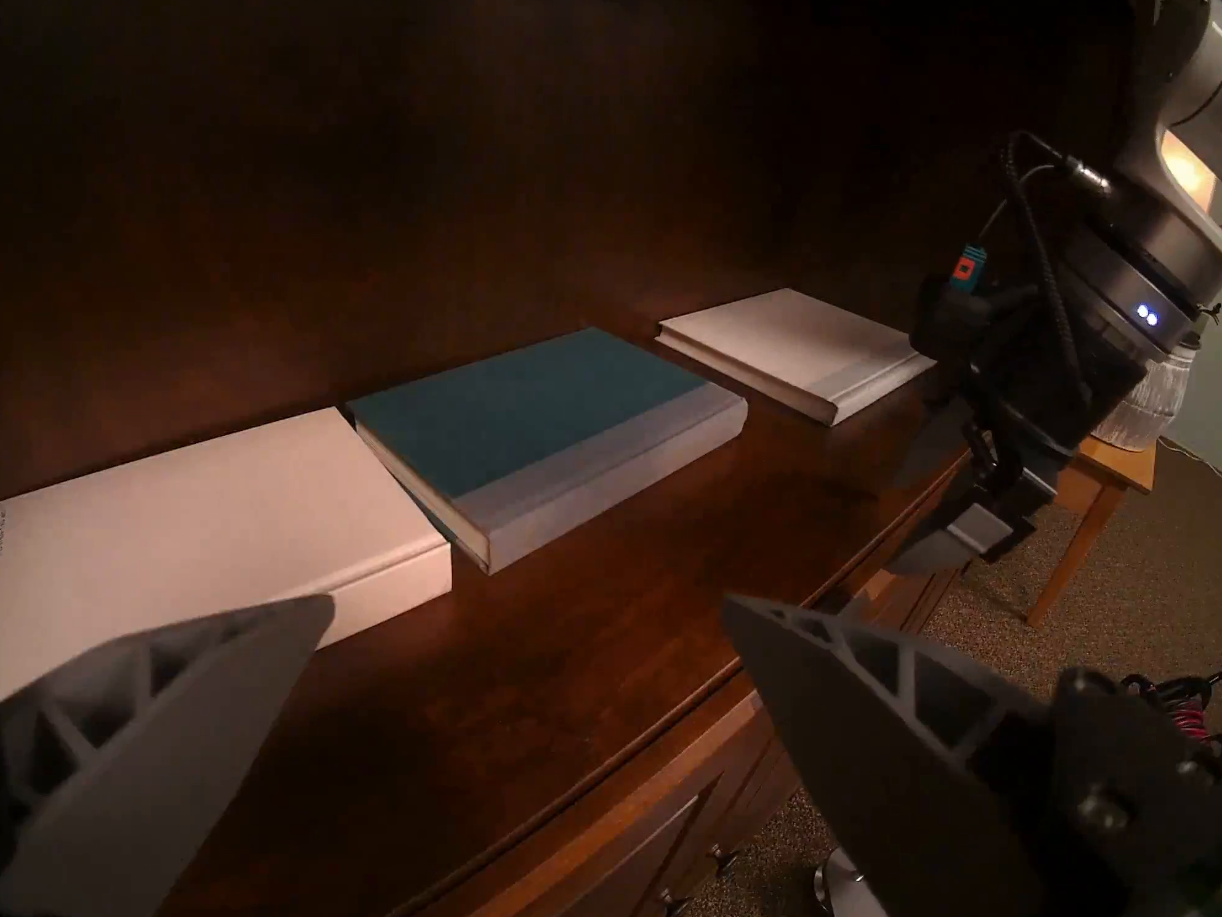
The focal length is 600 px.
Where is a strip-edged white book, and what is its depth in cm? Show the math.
Position in the image: (796, 351)
Edge pixels: (692, 312), (896, 391)
Size in the image = √((896 - 692)² + (391 - 312)²) = 219 px
Physical size ≈ 20.6 cm
Distance from the camera = focal length × physical size / size in the image = 600 × 20.6 / 219 = 56.4 cm
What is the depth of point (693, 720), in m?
0.262
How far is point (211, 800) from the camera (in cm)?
7.5
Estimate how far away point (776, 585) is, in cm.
32.7
